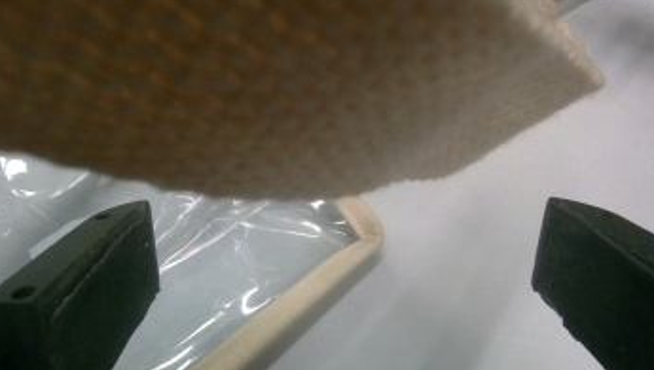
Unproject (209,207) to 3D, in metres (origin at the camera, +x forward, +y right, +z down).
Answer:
(0.160, -0.047, 0.009)

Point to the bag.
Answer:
(281, 76)

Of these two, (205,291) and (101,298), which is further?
(205,291)

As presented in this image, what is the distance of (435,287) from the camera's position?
0.547ft

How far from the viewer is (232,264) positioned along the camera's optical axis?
0.149 m

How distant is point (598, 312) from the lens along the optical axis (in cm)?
7.5

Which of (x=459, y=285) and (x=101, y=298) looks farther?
(x=459, y=285)

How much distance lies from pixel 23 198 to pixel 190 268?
0.235 ft

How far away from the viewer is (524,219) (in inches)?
8.02

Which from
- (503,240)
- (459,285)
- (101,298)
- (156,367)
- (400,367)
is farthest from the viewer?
(503,240)

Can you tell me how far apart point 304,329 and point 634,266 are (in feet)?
0.330

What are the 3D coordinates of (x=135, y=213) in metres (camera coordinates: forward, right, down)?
(0.082, -0.039, 0.006)

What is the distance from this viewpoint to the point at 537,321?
167mm

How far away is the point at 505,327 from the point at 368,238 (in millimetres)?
63

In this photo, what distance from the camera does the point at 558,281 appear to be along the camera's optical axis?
8.4 centimetres

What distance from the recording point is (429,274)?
0.558 ft

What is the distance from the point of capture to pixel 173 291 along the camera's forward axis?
137mm

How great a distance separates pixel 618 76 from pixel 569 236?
319mm
